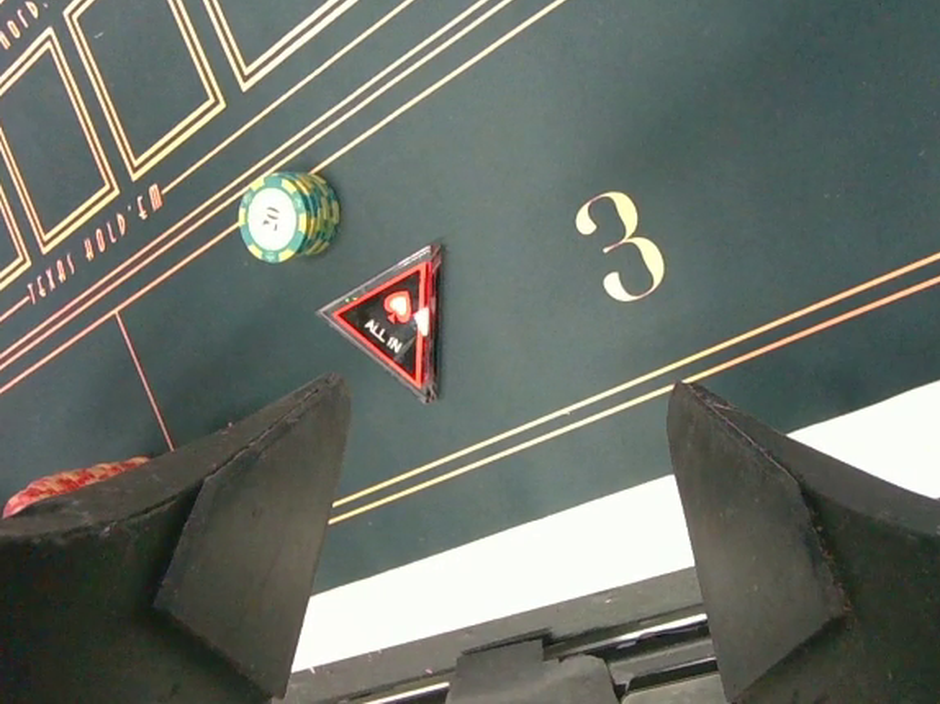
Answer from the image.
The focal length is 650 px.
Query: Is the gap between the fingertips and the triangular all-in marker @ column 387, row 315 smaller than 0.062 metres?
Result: no
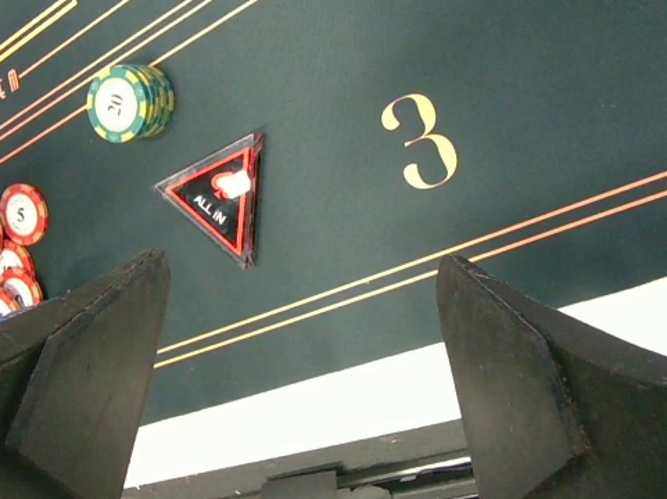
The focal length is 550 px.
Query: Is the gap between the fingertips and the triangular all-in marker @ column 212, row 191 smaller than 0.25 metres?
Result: yes
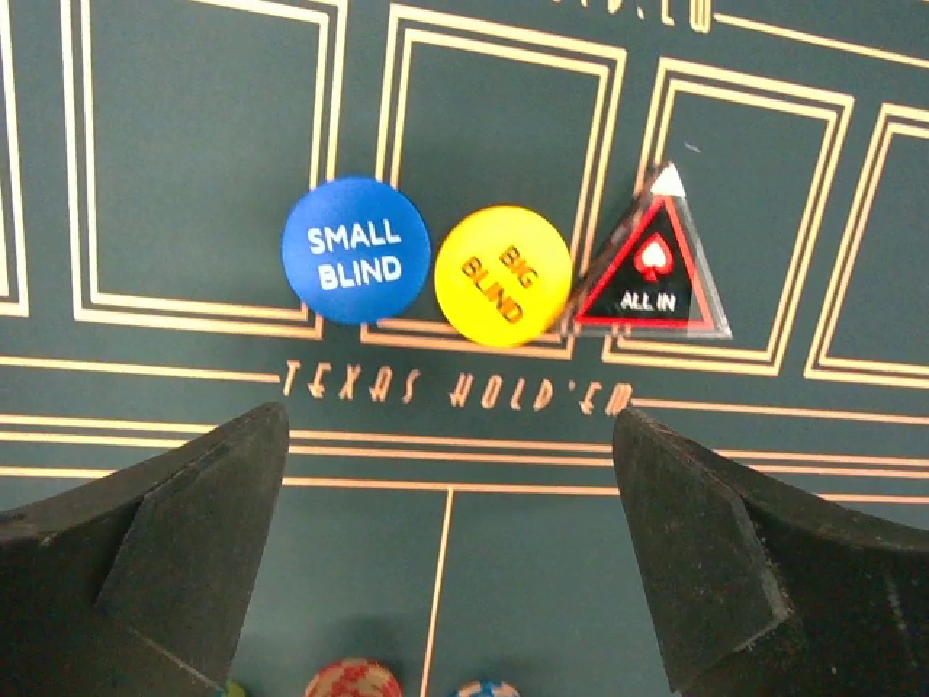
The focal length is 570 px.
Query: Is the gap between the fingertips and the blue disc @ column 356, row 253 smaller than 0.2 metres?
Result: yes
